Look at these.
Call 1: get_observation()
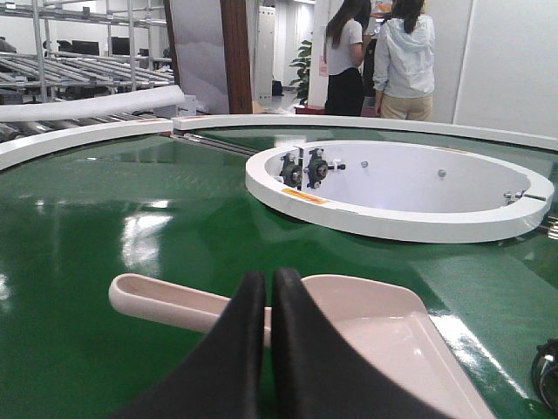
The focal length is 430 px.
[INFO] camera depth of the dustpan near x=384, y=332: 408 millimetres
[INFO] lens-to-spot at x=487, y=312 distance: 456 millimetres
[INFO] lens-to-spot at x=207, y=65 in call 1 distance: 2053 millimetres
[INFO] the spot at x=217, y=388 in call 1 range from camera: 65 millimetres
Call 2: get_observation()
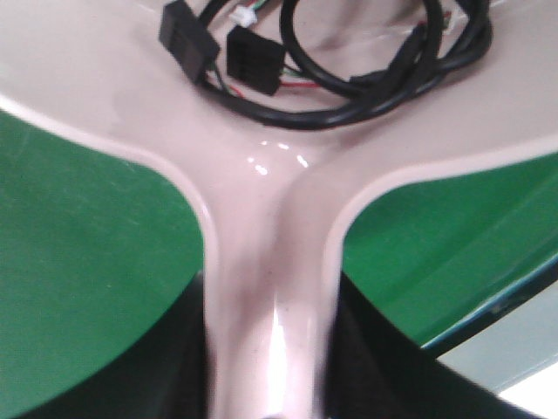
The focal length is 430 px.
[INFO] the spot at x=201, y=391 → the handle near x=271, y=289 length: 44 millimetres
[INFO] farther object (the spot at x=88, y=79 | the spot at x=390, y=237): the spot at x=390, y=237
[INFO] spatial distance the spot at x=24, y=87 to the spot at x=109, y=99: 22 millimetres
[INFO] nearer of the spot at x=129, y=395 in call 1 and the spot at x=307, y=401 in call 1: the spot at x=307, y=401 in call 1
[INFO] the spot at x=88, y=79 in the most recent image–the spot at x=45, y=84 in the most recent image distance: 14 millimetres
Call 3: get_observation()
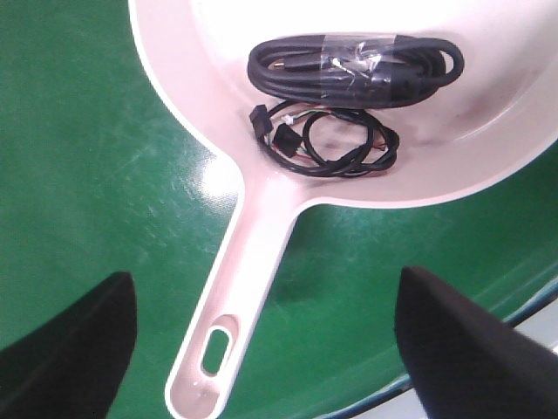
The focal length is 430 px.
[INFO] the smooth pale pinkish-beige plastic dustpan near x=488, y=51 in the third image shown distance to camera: 217 millimetres
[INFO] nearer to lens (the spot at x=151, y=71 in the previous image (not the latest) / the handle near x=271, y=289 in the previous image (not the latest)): the handle near x=271, y=289 in the previous image (not the latest)
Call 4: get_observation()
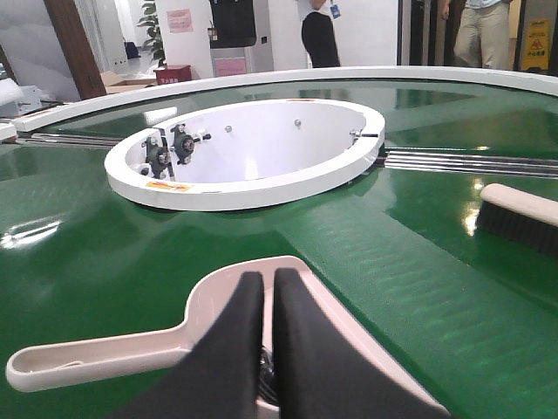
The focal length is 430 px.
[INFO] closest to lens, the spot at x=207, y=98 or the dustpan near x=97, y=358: the dustpan near x=97, y=358
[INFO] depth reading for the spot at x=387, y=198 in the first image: 1152 millimetres
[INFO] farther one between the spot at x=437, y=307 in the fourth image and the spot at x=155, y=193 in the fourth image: the spot at x=155, y=193 in the fourth image
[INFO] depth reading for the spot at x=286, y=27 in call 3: 242 millimetres
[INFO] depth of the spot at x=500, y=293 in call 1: 496 millimetres
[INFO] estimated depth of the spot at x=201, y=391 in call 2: 64 millimetres
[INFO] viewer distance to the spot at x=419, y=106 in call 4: 1154 millimetres
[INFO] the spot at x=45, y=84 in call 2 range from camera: 107 millimetres
